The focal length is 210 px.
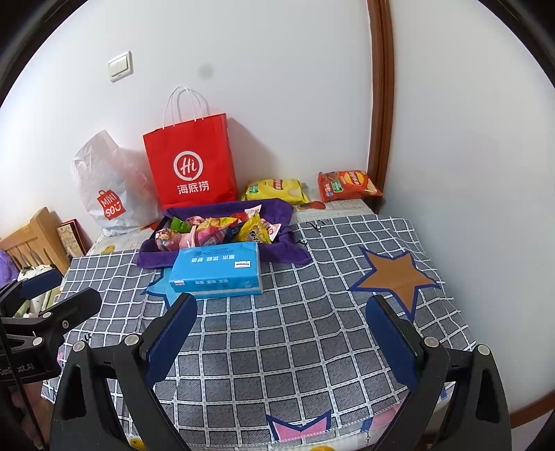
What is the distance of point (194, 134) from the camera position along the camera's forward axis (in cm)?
46.0

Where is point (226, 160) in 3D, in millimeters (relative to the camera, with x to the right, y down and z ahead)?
(-143, -196, 513)

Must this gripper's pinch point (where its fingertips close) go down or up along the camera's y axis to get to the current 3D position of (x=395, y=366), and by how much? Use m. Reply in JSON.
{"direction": "down", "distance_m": 0.018}

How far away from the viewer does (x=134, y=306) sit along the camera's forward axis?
329 mm

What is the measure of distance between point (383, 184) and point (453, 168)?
0.330 metres

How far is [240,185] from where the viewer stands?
26.61 inches

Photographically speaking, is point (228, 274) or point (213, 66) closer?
point (228, 274)

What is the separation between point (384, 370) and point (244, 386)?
0.191 metres

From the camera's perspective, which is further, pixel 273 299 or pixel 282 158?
pixel 282 158

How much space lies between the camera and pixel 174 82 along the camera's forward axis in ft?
1.419

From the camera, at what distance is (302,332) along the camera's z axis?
29.2cm

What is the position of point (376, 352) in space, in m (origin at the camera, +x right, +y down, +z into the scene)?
(0.134, 0.166, 0.252)

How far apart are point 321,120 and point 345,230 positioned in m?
0.352

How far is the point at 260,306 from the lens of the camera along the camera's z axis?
33.9cm

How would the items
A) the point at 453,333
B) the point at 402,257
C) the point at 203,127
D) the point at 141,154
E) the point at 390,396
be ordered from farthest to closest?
the point at 141,154
the point at 203,127
the point at 402,257
the point at 453,333
the point at 390,396

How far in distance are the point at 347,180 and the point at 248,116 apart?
36.0 cm

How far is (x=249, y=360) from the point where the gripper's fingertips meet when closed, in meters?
0.192

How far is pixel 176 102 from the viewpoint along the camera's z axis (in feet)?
1.554

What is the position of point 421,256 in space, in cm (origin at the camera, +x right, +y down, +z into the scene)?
(32.9, 4.8, 43.0)

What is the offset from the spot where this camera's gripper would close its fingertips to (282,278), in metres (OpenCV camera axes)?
(-0.002, 0.041, 0.260)

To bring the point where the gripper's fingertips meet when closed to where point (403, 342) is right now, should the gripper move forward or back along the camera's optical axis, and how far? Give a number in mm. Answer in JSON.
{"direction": "back", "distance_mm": 62}

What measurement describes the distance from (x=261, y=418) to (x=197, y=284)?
0.748ft

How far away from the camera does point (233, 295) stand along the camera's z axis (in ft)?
1.160

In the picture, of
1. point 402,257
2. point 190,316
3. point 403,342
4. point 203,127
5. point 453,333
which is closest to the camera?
point 403,342

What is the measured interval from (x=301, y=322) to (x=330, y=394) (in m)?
0.123

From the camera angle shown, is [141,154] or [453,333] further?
[141,154]

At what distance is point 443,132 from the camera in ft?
1.124
